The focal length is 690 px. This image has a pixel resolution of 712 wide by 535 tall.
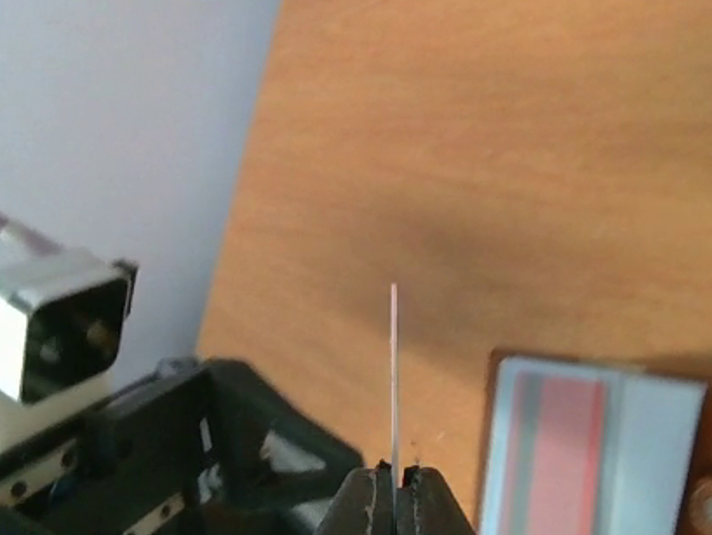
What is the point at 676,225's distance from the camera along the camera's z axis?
299mm

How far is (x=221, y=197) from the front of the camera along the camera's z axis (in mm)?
779

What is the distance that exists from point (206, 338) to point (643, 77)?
0.507 m

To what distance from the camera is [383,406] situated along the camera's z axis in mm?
451

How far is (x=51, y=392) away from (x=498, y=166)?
0.882 ft

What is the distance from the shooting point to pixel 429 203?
0.446 metres

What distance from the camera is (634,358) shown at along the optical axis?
1.002 ft

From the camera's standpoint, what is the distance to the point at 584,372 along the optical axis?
31.5cm

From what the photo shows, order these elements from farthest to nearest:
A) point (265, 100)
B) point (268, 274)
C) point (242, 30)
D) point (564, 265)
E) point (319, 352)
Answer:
point (242, 30) > point (265, 100) > point (268, 274) > point (319, 352) > point (564, 265)

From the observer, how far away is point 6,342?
0.708 ft

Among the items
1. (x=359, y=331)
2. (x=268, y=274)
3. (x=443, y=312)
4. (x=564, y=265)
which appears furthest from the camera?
(x=268, y=274)

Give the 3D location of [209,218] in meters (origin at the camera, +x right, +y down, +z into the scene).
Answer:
(-0.163, -0.055, 0.777)

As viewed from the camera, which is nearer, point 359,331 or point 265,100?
point 359,331

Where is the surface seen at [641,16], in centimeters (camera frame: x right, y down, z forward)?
(14.3, -12.5, 33.2)

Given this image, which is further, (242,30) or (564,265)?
(242,30)

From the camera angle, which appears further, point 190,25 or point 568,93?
point 190,25

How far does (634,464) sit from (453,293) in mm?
161

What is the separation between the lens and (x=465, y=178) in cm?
42.0

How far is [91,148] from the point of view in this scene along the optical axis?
0.702 metres

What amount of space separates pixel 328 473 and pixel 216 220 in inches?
21.74

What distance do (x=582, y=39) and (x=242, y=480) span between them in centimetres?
28.0

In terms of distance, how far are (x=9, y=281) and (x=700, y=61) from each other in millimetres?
294

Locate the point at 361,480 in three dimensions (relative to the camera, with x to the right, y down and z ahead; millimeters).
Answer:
(1, 27, 87)
